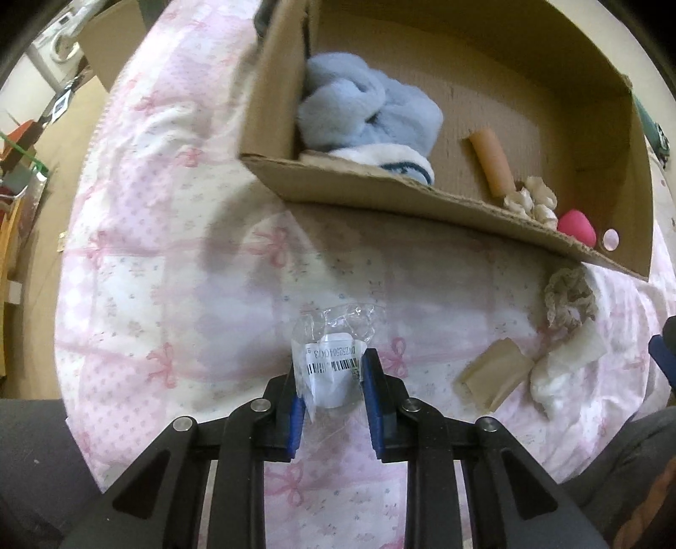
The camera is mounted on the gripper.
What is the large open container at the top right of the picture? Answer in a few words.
A cardboard box
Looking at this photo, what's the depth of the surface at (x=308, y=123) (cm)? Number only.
11.2
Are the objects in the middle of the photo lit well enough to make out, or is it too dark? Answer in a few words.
Lit well enough
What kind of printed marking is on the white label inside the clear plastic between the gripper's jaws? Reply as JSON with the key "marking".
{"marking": "barcode"}
